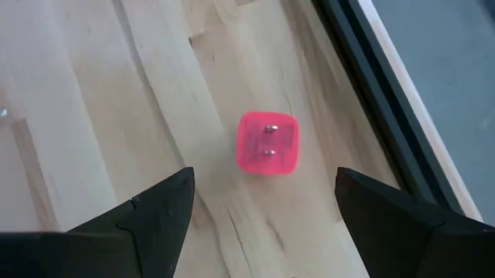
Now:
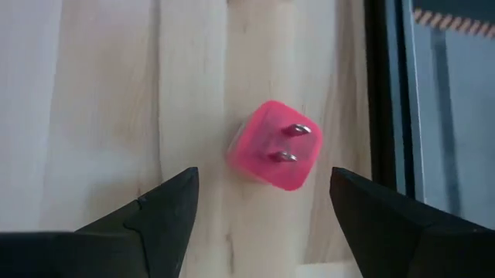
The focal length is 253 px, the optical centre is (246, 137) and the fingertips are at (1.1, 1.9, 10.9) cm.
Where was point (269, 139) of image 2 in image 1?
[256, 142]
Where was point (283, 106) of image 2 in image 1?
[257, 113]
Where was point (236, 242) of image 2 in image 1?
[276, 224]
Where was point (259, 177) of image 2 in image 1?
[262, 172]
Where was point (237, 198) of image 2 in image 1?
[261, 192]
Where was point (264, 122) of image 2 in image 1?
[247, 131]
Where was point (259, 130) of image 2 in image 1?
[246, 138]
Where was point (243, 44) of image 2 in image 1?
[217, 71]
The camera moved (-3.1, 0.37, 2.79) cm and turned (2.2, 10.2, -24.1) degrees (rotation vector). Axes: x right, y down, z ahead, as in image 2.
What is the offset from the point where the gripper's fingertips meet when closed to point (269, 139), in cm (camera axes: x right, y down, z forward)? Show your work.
Same point in image 1: (256, 142)
Lens distortion: small
Corrected for the turn = (256, 142) rotated by (-2.2, -10.2, 24.1) degrees = (207, 146)
Shift in x = 207 - 269 = -62 px
Pixels from centre = 207 - 246 = -39 px
Depth = (focal length * move right - pixels from centre * move ahead) / shift = (253 * (-3.1) - (-39) * 2.79) / (-62) = (-784.3 - (-108.81)) / (-62) = -675.49 / (-62) = 10.9 cm
Right of the camera = (x - centre x) * depth / focal length = (269 - 246) * 10.9 / 253 = 1.0 cm
Down from the camera = (y - centre y) * depth / focal length = (139 - 137) * 10.9 / 253 = 0.1 cm
Offset = (right, down, depth) - fingertips = (1.0, 0.1, 10.9) - (1.1, 1.9, 10.9) = (-0.1, -1.8, 0.0) cm
Between the fingers? maybe
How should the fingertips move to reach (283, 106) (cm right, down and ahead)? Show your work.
Same point in image 1: (257, 113)
Lens distortion: small
Corrected for the turn = (257, 113) rotated by (-2.2, -10.2, 24.1) degrees = (220, 120)
Shift in x = 220 - 283 = -63 px
Pixels from centre = 220 - 246 = -26 px
Depth = (focal length * move right - pixels from centre * move ahead) / shift = (253 * (-3.1) - (-26) * 2.79) / (-63) = (-784.3 - (-72.54)) / (-63) = -711.76 / (-63) = 11.3 cm
Right of the camera = (x - centre x) * depth / focal length = (283 - 246) * 11.3 / 253 = 1.7 cm
Down from the camera = (y - centre y) * depth / focal length = (106 - 137) * 11.3 / 253 = -1.4 cm
Offset = (right, down, depth) - fingertips = (1.7, -1.4, 11.3) - (1.1, 1.9, 10.9) = (0.6, -3.3, 0.4) cm
Between the fingers? no
